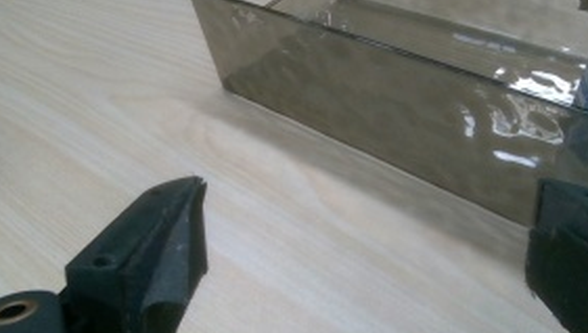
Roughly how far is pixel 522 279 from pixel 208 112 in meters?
0.213

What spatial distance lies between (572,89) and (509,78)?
3.7 cm

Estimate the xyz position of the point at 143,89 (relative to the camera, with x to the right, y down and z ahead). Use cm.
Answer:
(-10.8, -5.6, 33.7)

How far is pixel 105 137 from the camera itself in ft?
1.005

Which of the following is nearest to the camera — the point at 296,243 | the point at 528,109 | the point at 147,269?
the point at 147,269

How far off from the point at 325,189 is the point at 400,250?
0.178ft

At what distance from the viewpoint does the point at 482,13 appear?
1.034ft

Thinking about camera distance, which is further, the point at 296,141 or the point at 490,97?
the point at 296,141

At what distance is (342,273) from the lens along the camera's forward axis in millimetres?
210

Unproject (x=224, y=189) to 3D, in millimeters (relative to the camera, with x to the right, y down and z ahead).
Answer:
(-38, 13, 257)

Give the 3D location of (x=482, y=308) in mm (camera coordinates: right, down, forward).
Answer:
(80, 60, 187)

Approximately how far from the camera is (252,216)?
0.241 meters

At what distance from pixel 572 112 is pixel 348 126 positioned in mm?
119

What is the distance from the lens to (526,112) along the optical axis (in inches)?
6.43

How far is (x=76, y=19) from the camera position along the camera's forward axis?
430 mm

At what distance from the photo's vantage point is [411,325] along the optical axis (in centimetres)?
18.7

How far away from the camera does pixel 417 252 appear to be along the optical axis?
0.690 feet

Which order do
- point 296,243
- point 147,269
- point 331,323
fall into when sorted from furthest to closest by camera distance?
point 296,243 > point 331,323 > point 147,269

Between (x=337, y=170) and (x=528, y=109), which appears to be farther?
(x=337, y=170)

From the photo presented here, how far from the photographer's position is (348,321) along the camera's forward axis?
193 millimetres

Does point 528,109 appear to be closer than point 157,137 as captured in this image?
Yes

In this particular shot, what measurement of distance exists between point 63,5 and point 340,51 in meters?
0.362
